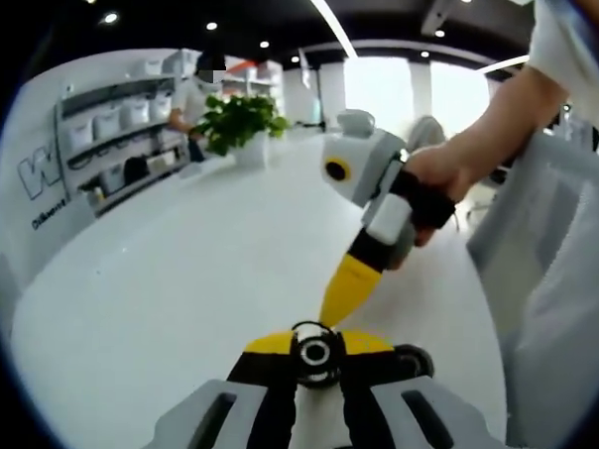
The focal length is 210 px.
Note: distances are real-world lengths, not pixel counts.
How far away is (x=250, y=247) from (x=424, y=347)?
0.781ft

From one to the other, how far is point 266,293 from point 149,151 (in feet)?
9.578

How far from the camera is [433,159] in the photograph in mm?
161

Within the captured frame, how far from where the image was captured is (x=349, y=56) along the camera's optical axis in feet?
12.580

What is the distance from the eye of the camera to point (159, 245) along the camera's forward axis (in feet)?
1.058

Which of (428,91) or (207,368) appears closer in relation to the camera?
(207,368)

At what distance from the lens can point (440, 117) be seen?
3688mm

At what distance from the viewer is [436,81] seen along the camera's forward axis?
3327 millimetres

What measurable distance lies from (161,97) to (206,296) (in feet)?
9.947

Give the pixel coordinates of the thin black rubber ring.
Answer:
(307,328)

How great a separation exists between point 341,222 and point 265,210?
0.479ft

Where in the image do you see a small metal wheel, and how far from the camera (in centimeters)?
(315, 354), 11.5 centimeters

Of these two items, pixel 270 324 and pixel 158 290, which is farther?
pixel 158 290

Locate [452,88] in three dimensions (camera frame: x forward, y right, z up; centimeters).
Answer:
(319.7, 351.6, 329.3)

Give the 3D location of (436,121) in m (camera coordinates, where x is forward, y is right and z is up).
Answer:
(0.766, 0.646, 0.507)

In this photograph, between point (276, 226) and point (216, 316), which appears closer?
point (216, 316)

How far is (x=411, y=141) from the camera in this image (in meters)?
0.875

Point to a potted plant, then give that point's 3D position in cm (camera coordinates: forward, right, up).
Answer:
(237, 125), at (65.8, -22.0, 34.6)

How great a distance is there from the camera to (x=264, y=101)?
67.7 cm

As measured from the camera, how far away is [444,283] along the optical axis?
0.173m
